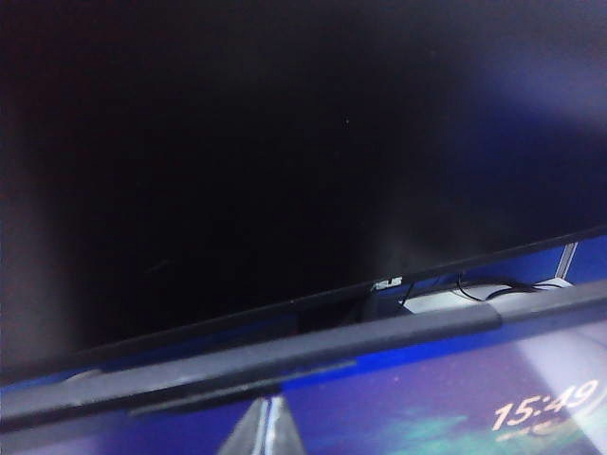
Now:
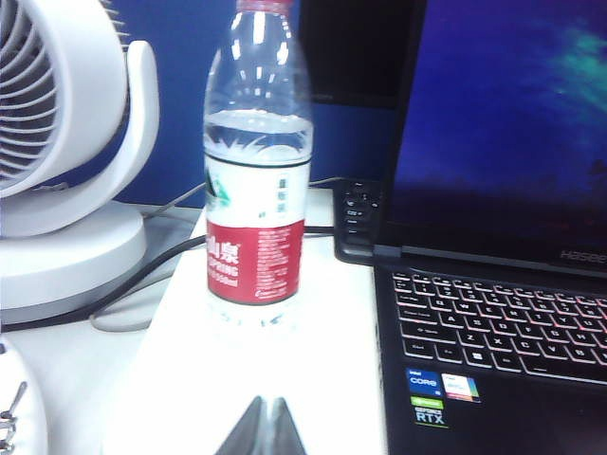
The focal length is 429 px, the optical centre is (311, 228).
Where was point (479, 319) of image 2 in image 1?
out of view
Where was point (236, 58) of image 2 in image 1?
out of view
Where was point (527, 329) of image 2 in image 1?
out of view
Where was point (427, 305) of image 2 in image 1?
out of view
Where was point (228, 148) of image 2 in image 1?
out of view
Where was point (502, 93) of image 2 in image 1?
out of view
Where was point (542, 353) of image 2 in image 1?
out of view
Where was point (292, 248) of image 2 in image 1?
out of view
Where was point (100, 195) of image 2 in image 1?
out of view
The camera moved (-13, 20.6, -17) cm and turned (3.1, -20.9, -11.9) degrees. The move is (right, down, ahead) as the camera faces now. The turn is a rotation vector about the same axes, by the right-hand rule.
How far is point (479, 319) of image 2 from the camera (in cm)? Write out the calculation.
Same point in image 1: out of view, so can't triangulate
Estimated depth ~ 31.3 cm
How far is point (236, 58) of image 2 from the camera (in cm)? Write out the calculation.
Same point in image 1: out of view, so can't triangulate
Estimated depth ~ 23.0 cm
